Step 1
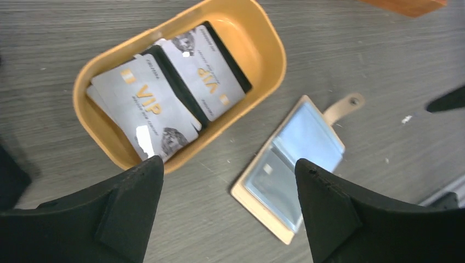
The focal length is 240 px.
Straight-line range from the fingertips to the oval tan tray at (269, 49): 15 centimetres.
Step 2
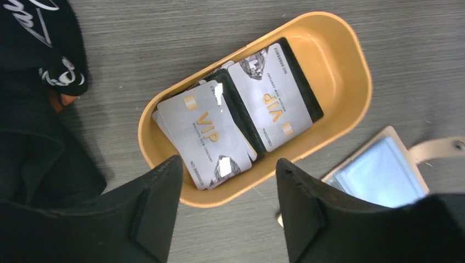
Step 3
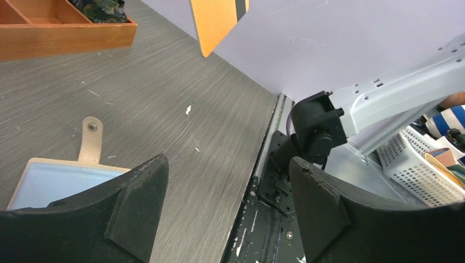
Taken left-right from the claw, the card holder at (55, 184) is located 17 centimetres to the left.
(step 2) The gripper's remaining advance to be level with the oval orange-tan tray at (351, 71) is 9 centimetres.
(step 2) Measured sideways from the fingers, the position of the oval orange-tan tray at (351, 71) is 11 centimetres to the right.
